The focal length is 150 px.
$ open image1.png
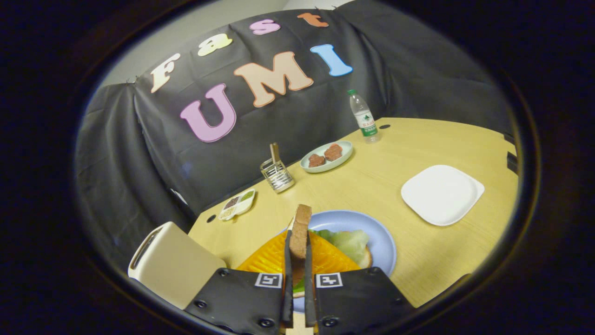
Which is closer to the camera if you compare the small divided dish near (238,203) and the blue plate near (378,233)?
The blue plate.
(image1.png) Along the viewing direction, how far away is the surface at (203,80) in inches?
22.3 in.
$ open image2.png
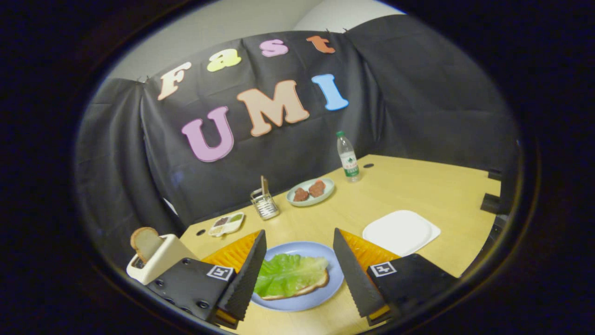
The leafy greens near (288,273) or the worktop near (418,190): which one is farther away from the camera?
The worktop.
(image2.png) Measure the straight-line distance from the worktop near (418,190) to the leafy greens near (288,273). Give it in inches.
17.3 in.
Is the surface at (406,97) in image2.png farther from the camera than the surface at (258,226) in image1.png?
Yep.
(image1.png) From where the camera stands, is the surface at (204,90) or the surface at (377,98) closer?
The surface at (204,90).
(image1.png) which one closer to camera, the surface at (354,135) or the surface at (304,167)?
The surface at (304,167).
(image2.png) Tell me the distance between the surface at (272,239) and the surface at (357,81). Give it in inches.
46.9 in.
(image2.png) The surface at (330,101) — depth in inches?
34.7 in.
